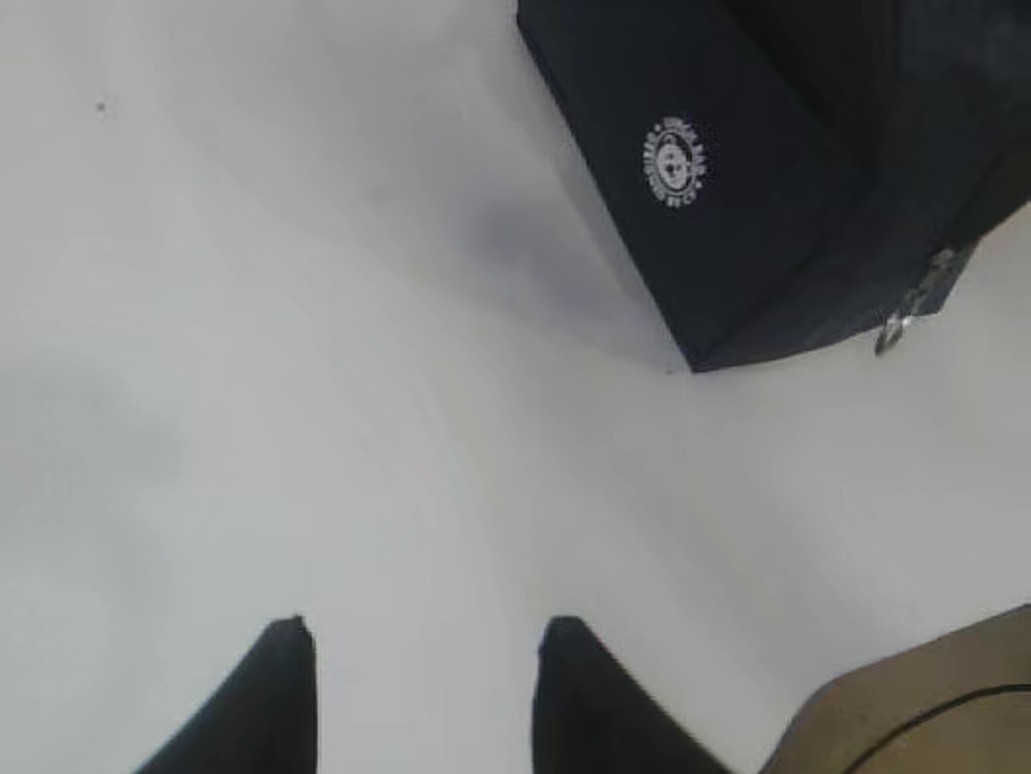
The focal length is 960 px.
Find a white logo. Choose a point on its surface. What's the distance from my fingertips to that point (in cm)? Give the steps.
Where the fingertips would meet: at (429, 717), depth: about 12.0 cm
White logo: at (673, 154), depth: about 37.3 cm
Forward = object depth - fingertip depth = 37.3 - 12.0 = 25.3 cm
Right of the fingertips: about 10.0 cm
Down from the fingertips: about -14.4 cm
Distance = sqrt(forward^2 + right^2 + down^2) = sqrt(25.3^2 + 10.0^2 + (-14.4)^2) = 30.8 cm
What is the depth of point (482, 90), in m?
0.466
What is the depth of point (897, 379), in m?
0.414
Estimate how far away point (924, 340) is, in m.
0.421
